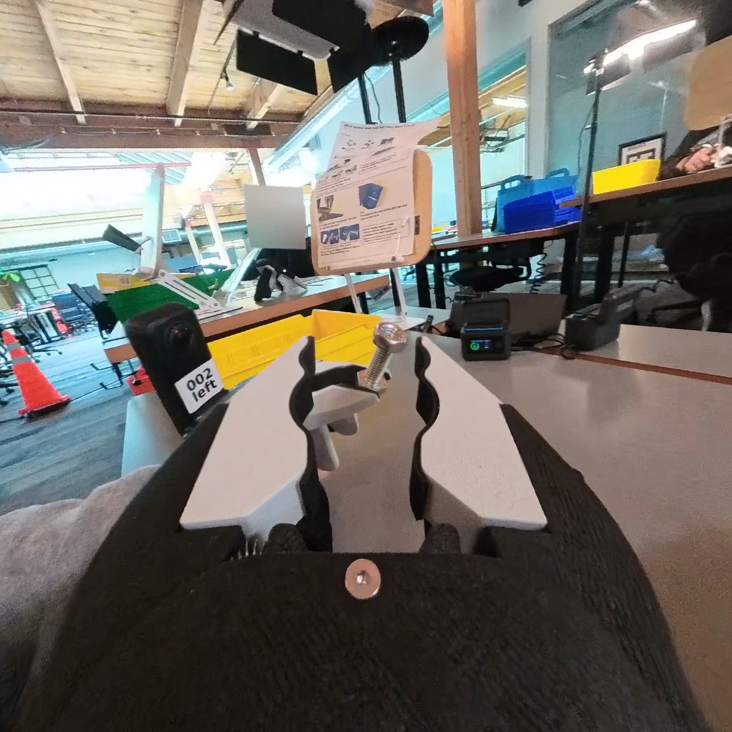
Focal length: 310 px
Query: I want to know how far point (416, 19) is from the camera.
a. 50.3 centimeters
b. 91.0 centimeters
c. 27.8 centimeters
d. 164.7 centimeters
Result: d.
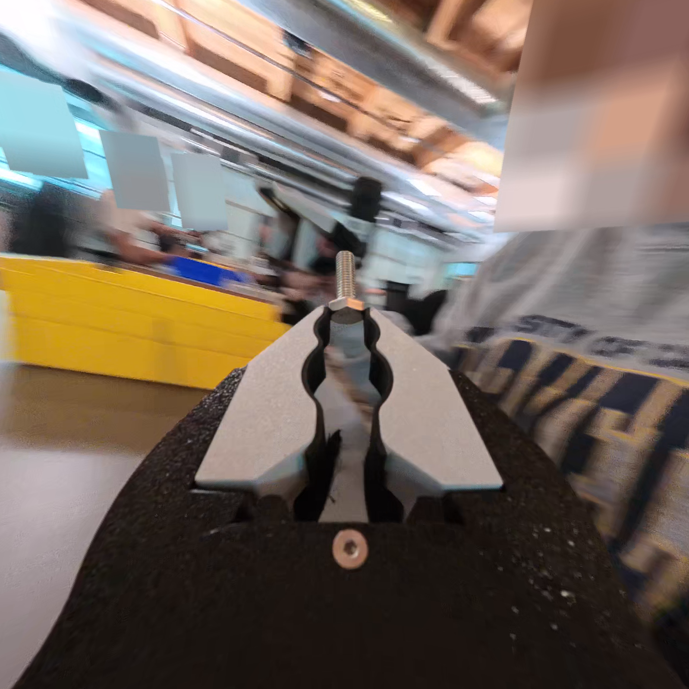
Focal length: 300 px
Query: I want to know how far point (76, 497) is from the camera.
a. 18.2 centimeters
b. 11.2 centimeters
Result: a.
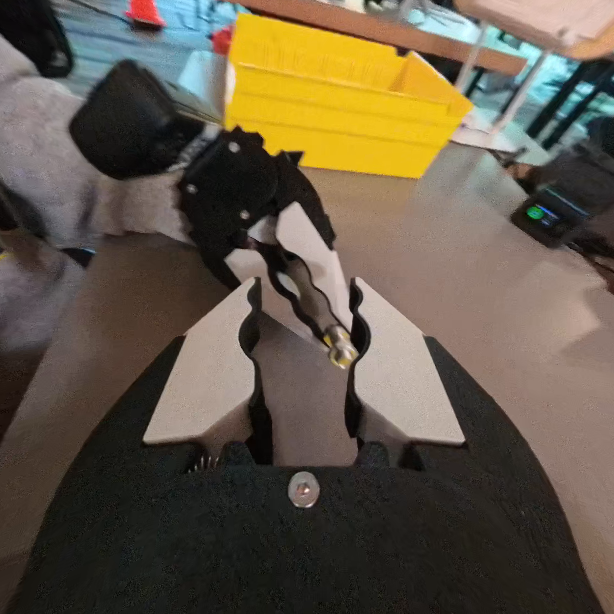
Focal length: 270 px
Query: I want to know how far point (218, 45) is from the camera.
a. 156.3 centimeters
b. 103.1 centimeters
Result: a.
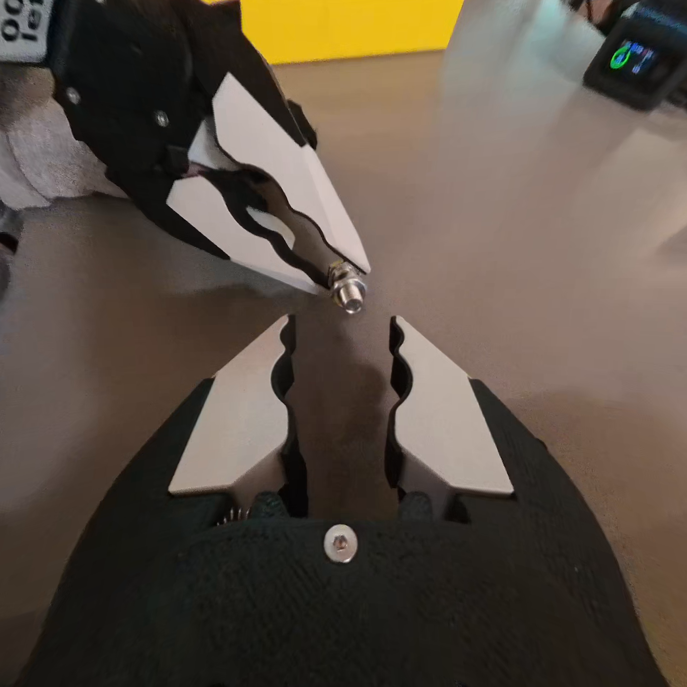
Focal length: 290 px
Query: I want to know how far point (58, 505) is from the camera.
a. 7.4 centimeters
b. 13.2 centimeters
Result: b.
